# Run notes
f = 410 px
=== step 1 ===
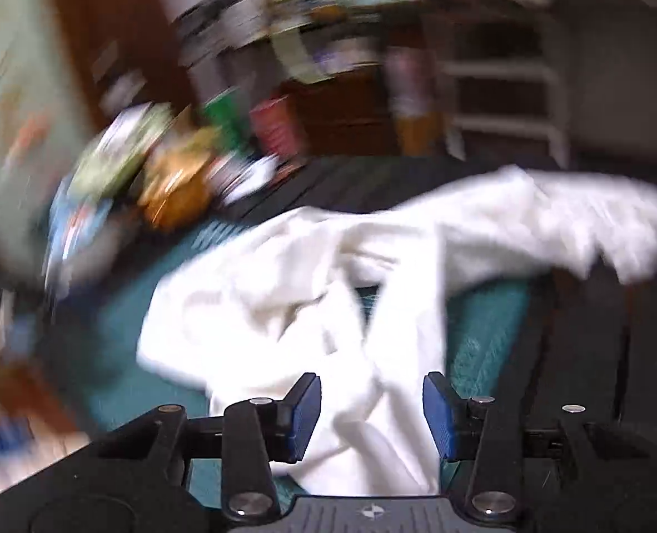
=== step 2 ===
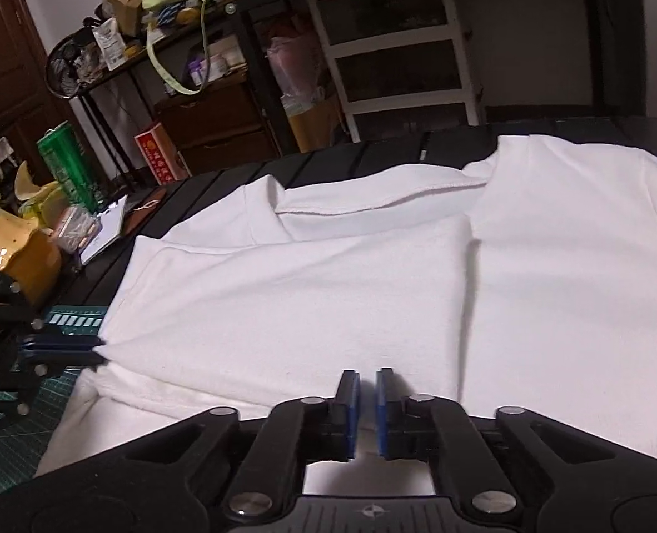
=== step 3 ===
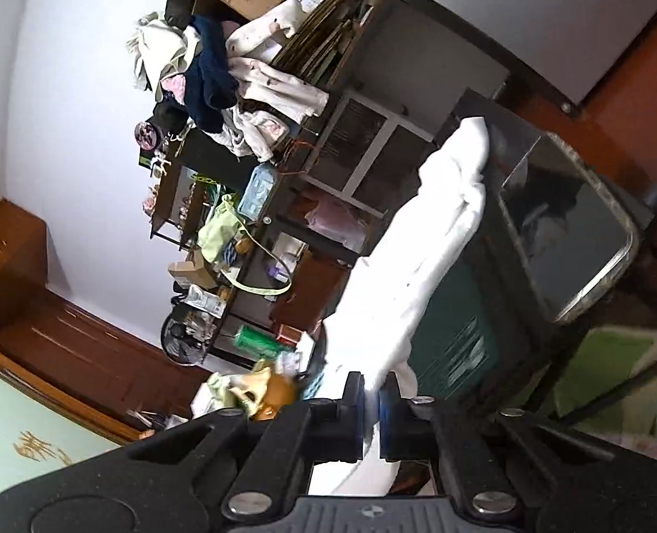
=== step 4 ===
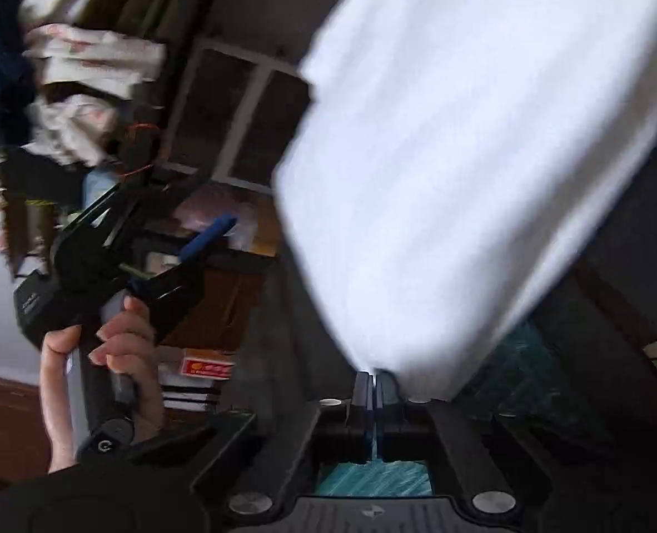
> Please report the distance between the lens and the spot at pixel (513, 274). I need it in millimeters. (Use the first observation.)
274 mm
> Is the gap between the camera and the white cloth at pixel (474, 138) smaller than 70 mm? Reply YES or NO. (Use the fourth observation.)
NO
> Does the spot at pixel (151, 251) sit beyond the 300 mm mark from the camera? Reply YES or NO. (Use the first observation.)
YES
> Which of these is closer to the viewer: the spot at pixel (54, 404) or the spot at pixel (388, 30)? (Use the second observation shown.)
the spot at pixel (54, 404)
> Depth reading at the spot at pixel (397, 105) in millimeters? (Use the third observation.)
1607 mm
